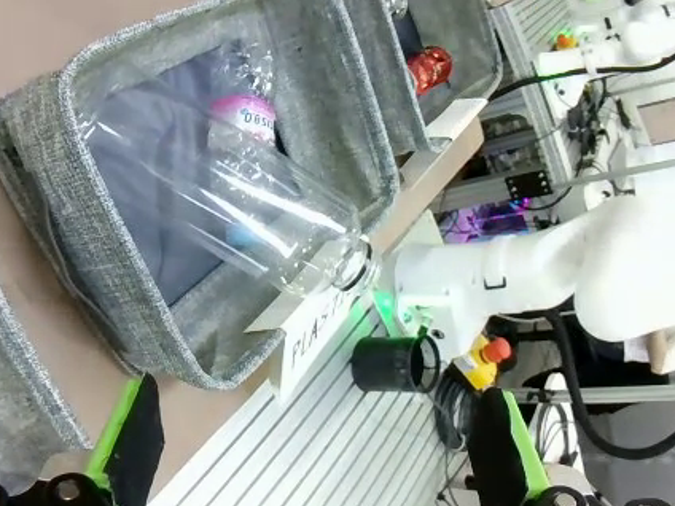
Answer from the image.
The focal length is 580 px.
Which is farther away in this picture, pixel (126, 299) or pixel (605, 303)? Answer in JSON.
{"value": "pixel (605, 303)"}
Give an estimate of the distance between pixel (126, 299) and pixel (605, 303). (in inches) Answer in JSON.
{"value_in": 23.6}
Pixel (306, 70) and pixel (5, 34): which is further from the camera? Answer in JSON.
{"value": "pixel (306, 70)"}
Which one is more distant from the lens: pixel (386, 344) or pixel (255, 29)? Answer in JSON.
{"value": "pixel (386, 344)"}
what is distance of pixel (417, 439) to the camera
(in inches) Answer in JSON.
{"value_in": 37.8}
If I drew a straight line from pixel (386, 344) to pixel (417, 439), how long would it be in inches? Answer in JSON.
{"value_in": 9.7}
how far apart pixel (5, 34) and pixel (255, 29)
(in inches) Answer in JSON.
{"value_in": 8.5}
